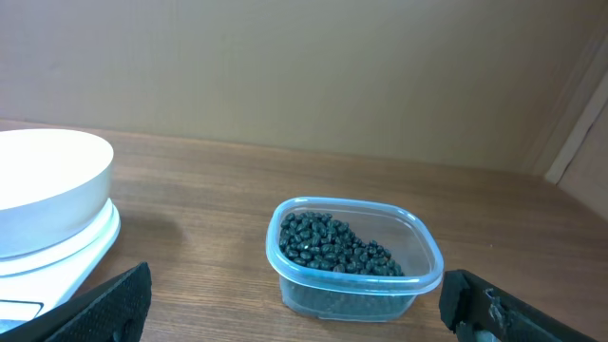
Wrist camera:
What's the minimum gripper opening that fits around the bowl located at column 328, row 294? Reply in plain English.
Probably around 15.4 cm.

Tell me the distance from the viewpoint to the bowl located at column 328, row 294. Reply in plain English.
Around 26.1 cm.

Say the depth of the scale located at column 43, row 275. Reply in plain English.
The depth is 27.0 cm.

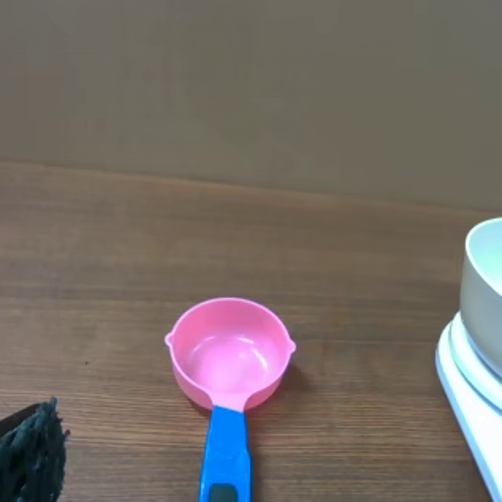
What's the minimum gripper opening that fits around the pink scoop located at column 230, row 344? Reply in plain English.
Probably around 7.9 cm.

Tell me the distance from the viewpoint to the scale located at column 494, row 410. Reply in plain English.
Around 31.2 cm.

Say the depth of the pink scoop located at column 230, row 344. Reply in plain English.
The depth is 36.0 cm.

